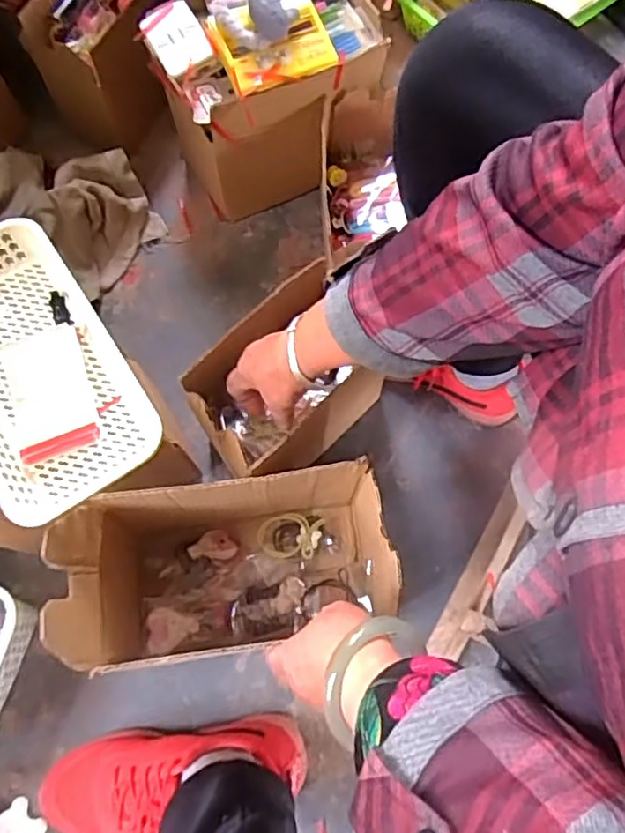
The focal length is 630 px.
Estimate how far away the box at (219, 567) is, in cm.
57.4
